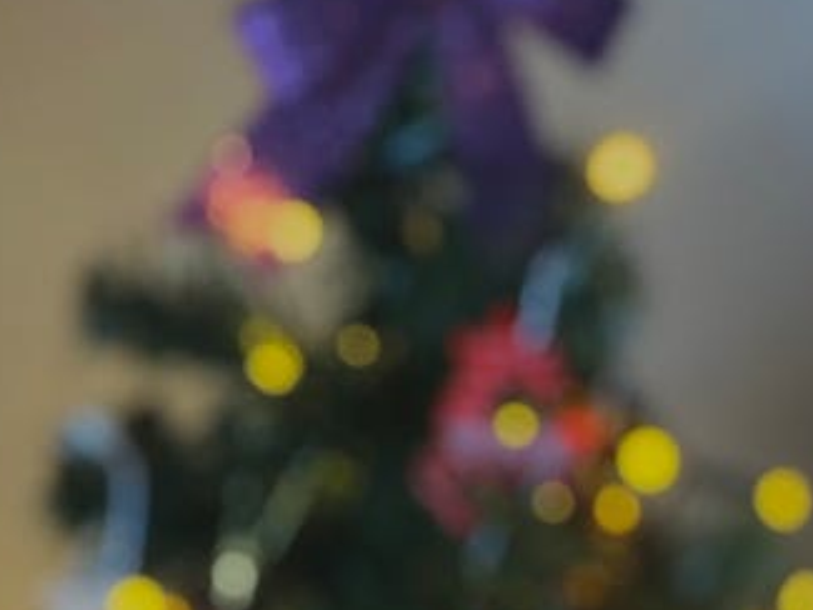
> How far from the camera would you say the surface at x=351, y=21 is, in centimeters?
68.7 centimeters
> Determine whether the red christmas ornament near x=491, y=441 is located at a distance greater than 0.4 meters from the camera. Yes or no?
yes
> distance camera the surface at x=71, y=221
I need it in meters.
0.849 meters
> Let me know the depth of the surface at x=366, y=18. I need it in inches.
27.1 inches
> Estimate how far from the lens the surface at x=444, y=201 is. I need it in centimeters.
73.6 centimeters
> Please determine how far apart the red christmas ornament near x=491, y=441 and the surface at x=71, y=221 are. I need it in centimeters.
17.0 centimeters
